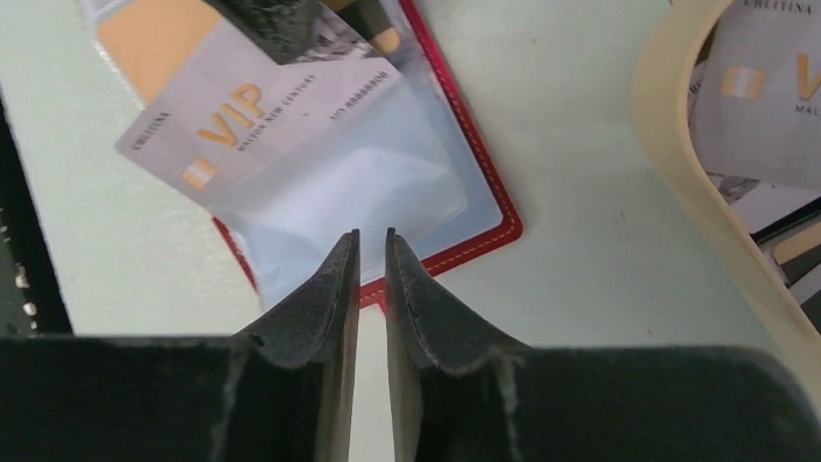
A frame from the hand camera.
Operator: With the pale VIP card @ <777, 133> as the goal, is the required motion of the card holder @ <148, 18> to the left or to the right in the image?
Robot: right
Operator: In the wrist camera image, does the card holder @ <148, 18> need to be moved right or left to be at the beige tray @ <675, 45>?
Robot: right
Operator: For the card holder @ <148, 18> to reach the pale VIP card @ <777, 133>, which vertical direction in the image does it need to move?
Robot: down
